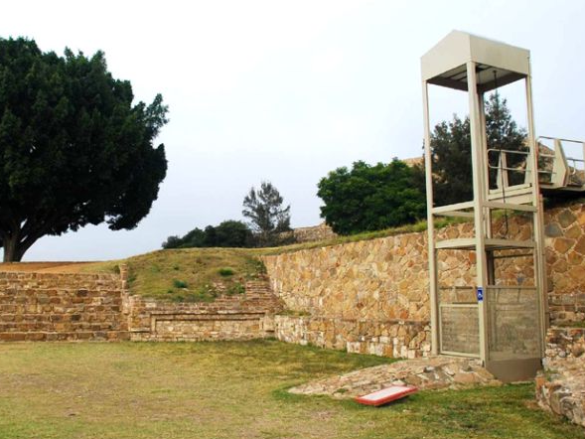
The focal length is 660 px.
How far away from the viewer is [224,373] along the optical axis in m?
10.9

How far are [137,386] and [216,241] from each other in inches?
1230

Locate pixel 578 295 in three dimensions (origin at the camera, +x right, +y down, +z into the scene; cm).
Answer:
(457, 121, 1041)

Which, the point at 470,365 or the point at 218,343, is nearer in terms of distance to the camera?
the point at 470,365

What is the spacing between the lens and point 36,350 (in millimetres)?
14643

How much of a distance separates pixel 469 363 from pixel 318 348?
20.1 feet

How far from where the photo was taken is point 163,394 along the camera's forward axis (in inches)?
336

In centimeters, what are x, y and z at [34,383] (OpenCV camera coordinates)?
(-371, 236, 961)

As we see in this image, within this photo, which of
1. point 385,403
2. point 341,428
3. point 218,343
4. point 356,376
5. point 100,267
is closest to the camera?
point 341,428

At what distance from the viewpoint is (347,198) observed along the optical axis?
1483 inches

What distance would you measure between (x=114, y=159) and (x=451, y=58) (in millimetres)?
20441

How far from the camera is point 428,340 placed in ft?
38.3

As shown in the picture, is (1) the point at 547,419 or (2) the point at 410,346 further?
(2) the point at 410,346

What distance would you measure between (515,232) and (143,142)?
22.1 m

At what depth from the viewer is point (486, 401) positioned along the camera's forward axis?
24.4ft

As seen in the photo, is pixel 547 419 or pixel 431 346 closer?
pixel 547 419

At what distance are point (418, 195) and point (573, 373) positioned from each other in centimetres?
2730

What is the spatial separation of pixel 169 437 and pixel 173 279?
14553 mm

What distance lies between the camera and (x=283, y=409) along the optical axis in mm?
7264

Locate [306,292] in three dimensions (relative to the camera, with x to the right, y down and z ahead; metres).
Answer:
(0.39, 2.06, 18.64)

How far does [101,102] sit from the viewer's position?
2929 centimetres

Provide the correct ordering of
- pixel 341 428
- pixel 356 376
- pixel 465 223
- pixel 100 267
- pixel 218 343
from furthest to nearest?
1. pixel 100 267
2. pixel 218 343
3. pixel 465 223
4. pixel 356 376
5. pixel 341 428

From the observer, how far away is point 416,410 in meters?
6.98
